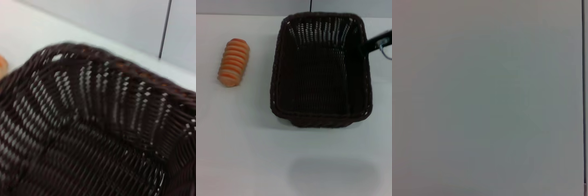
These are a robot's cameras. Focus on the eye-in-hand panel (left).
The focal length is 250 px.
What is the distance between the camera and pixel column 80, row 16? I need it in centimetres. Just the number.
42.2
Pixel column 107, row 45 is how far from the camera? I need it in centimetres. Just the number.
41.8
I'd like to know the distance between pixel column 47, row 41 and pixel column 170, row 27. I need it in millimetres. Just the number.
213
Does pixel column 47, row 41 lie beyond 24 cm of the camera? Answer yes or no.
yes
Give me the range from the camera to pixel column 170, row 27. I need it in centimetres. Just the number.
32.6
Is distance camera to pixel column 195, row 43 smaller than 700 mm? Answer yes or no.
yes
